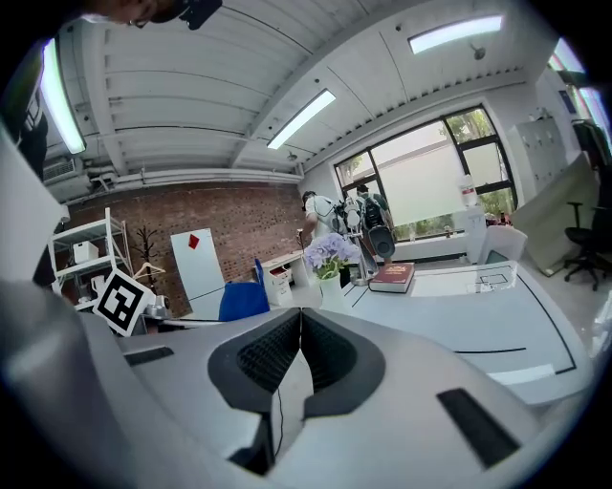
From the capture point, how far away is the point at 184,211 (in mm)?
2107

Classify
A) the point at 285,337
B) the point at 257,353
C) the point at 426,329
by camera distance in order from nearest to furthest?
1. the point at 257,353
2. the point at 285,337
3. the point at 426,329

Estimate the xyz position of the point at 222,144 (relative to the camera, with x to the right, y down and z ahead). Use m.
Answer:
(-1.401, -1.631, 1.982)

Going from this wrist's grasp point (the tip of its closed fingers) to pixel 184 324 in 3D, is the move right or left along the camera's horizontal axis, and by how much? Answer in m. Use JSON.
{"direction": "left", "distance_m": 0.138}

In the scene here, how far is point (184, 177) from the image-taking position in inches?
74.57

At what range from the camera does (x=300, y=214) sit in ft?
12.764

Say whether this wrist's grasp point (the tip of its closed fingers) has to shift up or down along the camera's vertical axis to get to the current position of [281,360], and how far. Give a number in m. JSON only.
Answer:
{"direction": "down", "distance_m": 0.028}

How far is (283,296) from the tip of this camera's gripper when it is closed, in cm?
256.9

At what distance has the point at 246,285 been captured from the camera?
196mm

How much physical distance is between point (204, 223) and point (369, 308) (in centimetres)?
285.2

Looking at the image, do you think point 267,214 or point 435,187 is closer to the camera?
point 435,187

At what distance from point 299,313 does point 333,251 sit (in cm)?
22.0

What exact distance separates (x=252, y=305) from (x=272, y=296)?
8.553 feet

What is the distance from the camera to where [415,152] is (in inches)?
84.82

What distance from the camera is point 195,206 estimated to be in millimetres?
2249

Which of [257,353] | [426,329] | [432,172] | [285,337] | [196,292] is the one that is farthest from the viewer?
[432,172]

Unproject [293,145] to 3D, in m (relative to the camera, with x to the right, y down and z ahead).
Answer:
(-0.253, -1.990, 2.690)

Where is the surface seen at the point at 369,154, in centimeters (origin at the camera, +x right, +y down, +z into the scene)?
(141.6, -191.5, 275.5)

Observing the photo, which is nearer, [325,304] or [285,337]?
[285,337]

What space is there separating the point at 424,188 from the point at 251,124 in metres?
3.249

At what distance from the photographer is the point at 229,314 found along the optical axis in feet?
0.573

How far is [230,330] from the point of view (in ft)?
0.221

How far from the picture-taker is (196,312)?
1.513 metres

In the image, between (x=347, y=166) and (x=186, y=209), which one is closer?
(x=186, y=209)

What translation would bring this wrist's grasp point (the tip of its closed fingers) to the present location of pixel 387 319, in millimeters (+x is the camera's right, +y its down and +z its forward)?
(263, 191, 274)

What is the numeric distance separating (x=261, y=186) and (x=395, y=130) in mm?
3112

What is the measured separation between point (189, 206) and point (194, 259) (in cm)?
121.4
